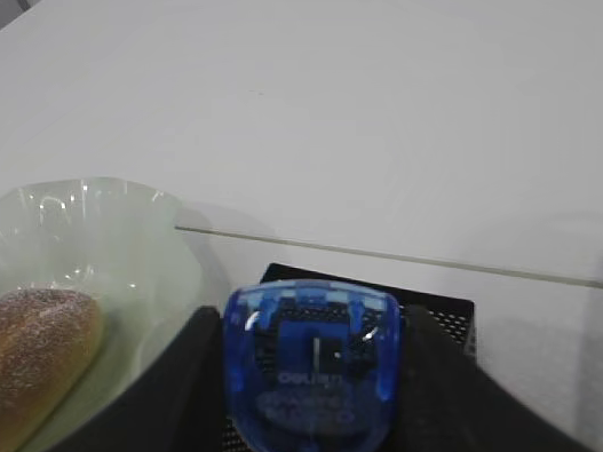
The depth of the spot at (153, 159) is 46 cm.
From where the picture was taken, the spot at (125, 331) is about 33 cm away.
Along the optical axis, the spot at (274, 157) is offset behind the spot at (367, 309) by 31 cm.
